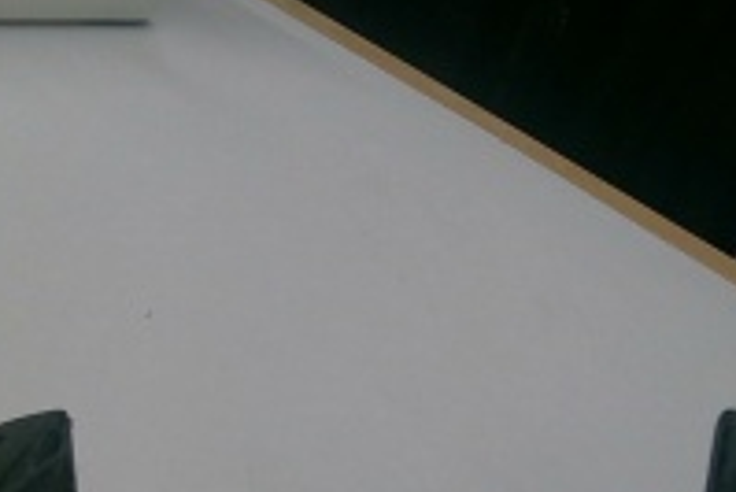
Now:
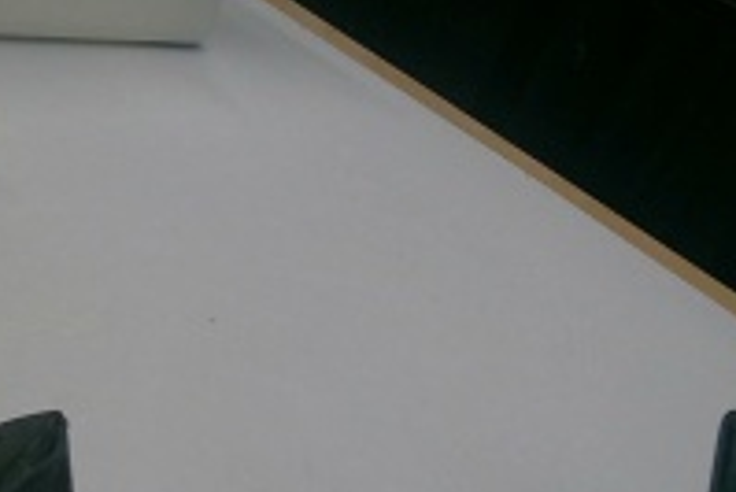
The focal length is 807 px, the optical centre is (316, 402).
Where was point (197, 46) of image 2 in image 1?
[146, 23]
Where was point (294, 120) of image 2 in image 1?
[253, 96]
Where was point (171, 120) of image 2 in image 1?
[119, 102]
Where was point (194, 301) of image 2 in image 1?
[137, 298]
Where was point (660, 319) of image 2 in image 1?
[651, 290]
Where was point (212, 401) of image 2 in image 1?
[155, 408]
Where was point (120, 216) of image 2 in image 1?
[57, 208]
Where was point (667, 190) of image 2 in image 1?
[659, 154]
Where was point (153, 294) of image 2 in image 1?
[92, 292]
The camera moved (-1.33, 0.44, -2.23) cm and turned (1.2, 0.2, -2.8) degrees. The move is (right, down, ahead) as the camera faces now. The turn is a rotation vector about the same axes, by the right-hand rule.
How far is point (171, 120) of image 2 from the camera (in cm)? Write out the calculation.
In image 1: (119, 102)
Lens distortion: small
With the camera's turn undone = (119, 102) rotated by (-1.2, -0.2, 2.8) degrees = (132, 112)
Shift in x = 132 - 171 = -39 px
Pixels from centre = 132 - 316 = -184 px
Depth = (focal length · move right - pixels from centre · move ahead) / shift = (807 · (-1.33) - (-184) · (-2.23)) / (-39) = (-1073.31 - 410.32) / (-39) = -1483.63 / (-39) = 38.0 cm
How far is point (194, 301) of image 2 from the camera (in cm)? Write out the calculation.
In image 1: (137, 298)
Lens distortion: small
With the camera's turn undone = (137, 298) rotated by (-1.2, -0.2, 2.8) degrees = (139, 306)
Shift in x = 139 - 194 = -55 px
Pixels from centre = 139 - 316 = -177 px
Depth = (focal length · move right - pixels from centre · move ahead) / shift = (807 · (-1.33) - (-177) · (-2.23)) / (-55) = (-1073.31 - 394.71) / (-55) = -1468.02 / (-55) = 26.7 cm
